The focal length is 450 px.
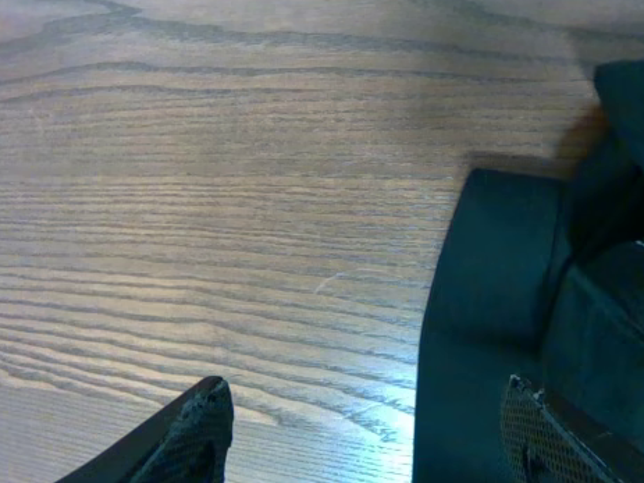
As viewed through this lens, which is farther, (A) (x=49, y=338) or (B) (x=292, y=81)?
(A) (x=49, y=338)

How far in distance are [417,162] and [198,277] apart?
14.7cm

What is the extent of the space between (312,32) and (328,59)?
19 mm

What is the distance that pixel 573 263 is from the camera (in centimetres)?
20.3

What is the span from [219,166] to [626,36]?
0.226 metres

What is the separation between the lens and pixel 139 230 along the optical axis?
0.296m

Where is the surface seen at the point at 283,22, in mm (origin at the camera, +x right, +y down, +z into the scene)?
(-22, -126, 261)

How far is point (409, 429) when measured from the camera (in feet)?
0.778

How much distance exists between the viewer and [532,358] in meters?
0.213

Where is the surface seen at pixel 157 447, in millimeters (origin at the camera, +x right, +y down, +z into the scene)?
(-23, 30, 68)

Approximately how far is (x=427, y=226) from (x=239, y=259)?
0.366ft

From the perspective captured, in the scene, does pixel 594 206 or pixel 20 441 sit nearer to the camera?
pixel 594 206

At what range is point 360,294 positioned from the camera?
0.807ft

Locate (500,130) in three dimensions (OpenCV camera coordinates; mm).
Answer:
(90, -56, 220)

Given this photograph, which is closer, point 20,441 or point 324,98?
point 324,98

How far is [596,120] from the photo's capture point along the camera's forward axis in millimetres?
204

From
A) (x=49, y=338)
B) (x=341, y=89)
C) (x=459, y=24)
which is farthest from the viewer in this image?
(x=49, y=338)

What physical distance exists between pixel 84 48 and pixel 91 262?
14.1cm

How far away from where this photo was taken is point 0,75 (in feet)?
1.104

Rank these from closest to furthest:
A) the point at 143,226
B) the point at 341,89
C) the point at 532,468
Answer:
1. the point at 532,468
2. the point at 341,89
3. the point at 143,226

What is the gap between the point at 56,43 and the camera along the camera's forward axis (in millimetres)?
320

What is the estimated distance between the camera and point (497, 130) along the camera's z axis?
0.723 feet

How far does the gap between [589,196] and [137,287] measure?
0.265m
